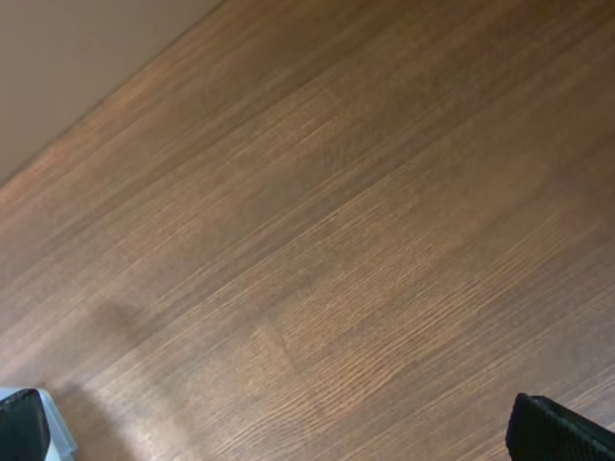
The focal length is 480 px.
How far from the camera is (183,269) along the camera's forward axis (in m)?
0.44

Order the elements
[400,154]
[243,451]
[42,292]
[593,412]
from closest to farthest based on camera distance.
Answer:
[593,412], [243,451], [400,154], [42,292]

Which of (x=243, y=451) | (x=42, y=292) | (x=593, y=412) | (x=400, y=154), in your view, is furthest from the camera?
(x=42, y=292)

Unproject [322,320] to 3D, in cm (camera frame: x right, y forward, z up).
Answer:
(1.2, 40.4, -7.6)

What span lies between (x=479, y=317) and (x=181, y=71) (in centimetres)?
36.4

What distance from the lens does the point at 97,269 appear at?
45.2 centimetres

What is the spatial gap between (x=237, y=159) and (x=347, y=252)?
0.449 feet

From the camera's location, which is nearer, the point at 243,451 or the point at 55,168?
the point at 243,451

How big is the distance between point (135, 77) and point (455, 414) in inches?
17.17

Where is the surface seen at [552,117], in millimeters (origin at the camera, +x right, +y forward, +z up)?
(203, 408, 94)

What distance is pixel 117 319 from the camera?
436 millimetres

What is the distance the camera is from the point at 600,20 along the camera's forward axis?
1.378 feet

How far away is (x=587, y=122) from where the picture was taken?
1.319 ft

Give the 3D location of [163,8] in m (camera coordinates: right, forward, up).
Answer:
(-0.135, 0.448, 0.209)

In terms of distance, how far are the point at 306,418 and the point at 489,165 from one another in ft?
0.85

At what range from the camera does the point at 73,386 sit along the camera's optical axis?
42.9 cm

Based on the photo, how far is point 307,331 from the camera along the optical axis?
0.40 meters

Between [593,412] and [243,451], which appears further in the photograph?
[243,451]

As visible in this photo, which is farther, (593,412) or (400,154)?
(400,154)

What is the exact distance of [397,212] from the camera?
0.41 meters

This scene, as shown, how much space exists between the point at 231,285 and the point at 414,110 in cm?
22.4

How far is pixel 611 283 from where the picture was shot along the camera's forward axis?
1.218 feet

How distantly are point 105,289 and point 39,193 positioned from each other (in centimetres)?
13.3
